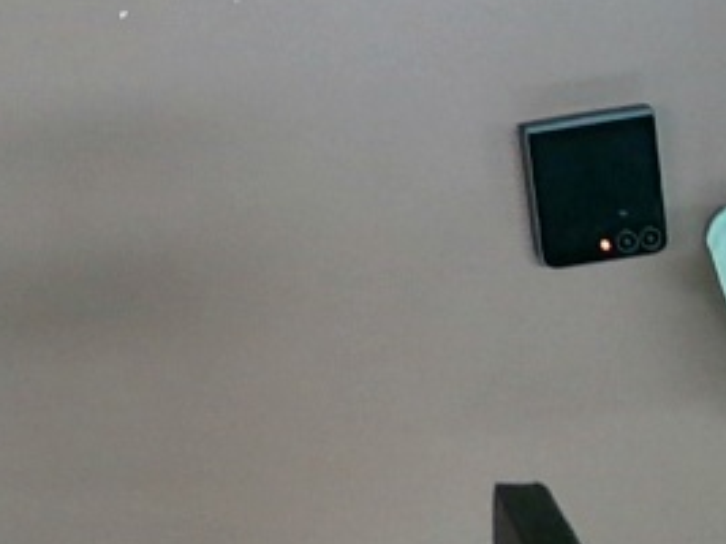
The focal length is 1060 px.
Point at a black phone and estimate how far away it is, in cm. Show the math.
Location: (594, 186)
Endpoints: (585, 114), (604, 259)
Size in pixels = sqrt((604 - 585)^2 + (259 - 114)^2) = 146 px
Real size: about 8.3 cm
Depth = focal length * real size / size in pixels = 1060 * 8.3 / 146 = 60.3 cm
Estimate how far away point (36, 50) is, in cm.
59.0
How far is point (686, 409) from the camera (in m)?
0.60
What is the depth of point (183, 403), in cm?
61.5
